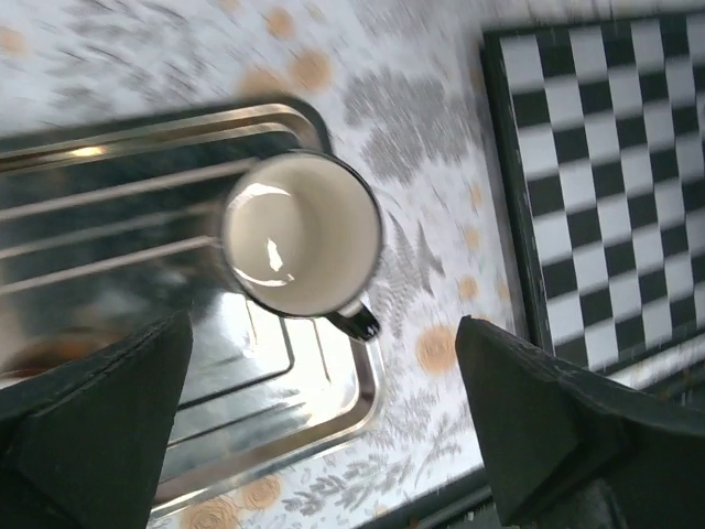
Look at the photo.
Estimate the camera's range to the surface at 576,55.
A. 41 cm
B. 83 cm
A

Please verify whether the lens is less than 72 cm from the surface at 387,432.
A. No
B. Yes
B

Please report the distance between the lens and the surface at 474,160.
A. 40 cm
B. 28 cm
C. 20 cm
A

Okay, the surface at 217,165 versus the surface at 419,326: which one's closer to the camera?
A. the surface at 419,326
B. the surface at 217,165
B

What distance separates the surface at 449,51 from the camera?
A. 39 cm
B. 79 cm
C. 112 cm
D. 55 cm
A

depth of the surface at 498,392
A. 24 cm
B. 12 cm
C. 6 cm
B

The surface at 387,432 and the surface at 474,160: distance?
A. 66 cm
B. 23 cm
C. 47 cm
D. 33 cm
B

